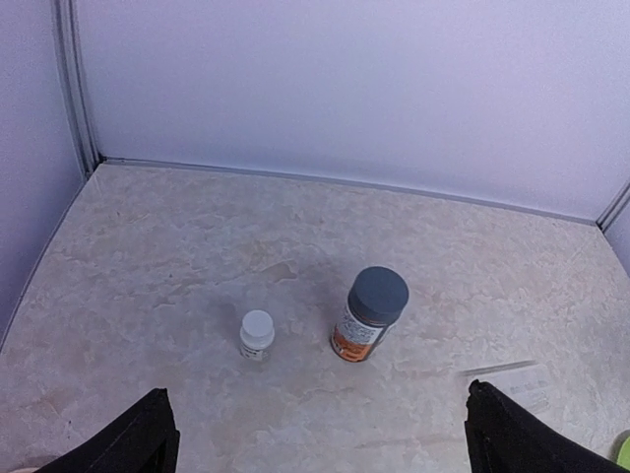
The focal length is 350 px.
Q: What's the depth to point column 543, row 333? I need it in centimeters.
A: 42.7 centimeters.
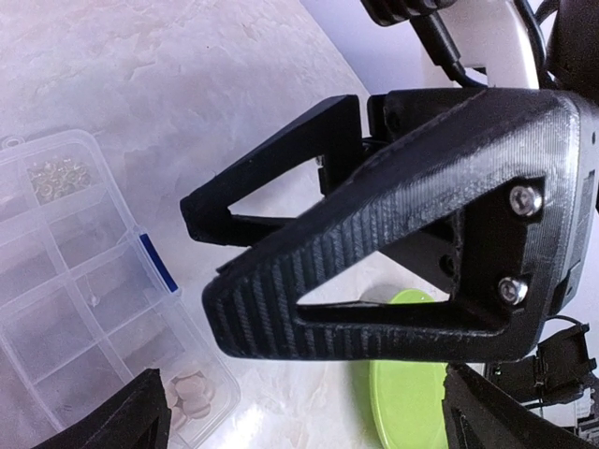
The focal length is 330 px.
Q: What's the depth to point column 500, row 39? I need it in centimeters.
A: 7.9 centimeters.
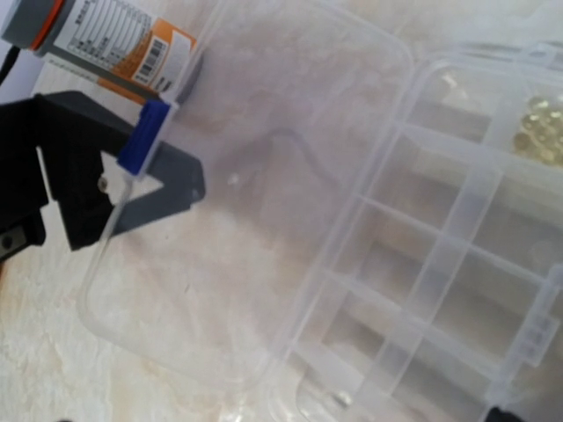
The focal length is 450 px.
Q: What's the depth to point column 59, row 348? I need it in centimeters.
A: 29.5 centimeters.
